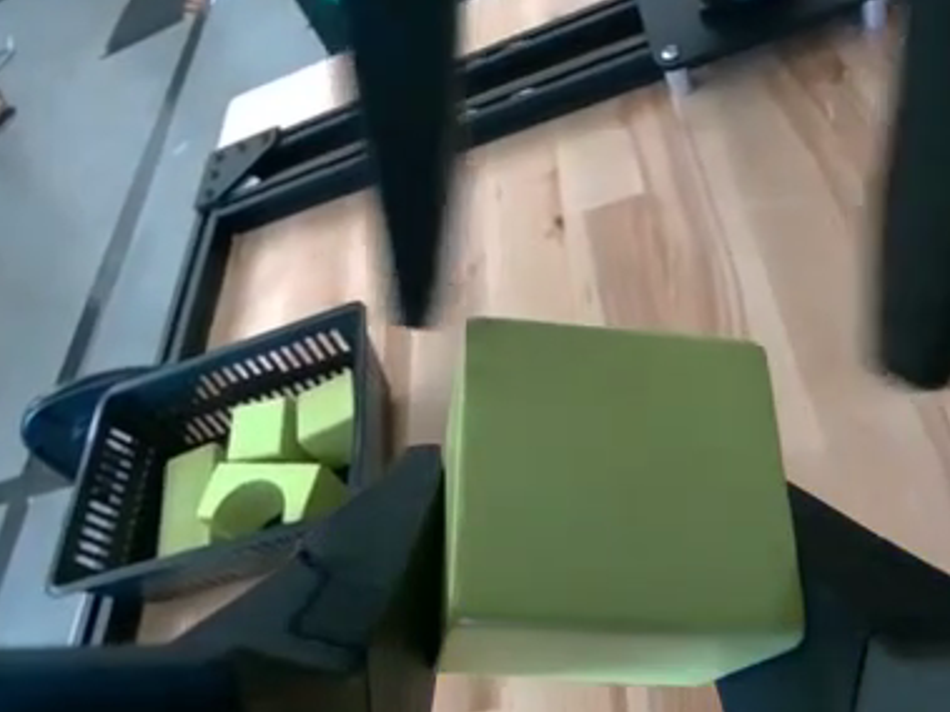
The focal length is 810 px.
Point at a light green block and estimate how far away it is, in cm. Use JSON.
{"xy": [622, 552], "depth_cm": 7.4}
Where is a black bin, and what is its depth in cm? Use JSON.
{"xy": [166, 409], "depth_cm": 42.4}
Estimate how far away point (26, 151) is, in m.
3.280
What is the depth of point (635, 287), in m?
0.391
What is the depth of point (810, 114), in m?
0.409
